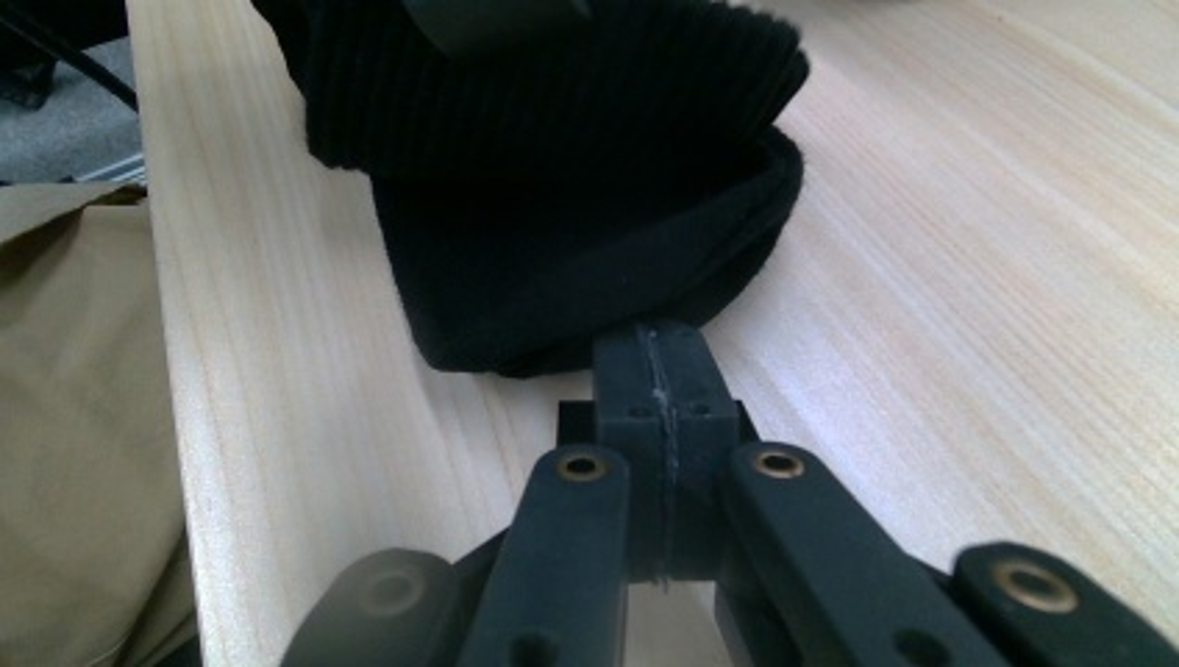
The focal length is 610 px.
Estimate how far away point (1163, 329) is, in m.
0.113
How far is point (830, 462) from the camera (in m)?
0.106
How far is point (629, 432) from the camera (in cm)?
7.2
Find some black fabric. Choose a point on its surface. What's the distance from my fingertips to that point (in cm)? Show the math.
Where the fingertips would meet: pixel (636, 368), depth ≈ 11.2 cm
Black fabric: pixel (582, 165), depth ≈ 11.0 cm
Forward = object depth − fingertip depth = 11.0 − 11.2 = -0.2 cm
Right of the fingertips ≈ -1.0 cm
Down from the fingertips ≈ -3.7 cm
Straight-line distance = √(forward² + right² + down²) = √((-0.2)² + (-1.0)² + (-3.7)²) = 3.8 cm
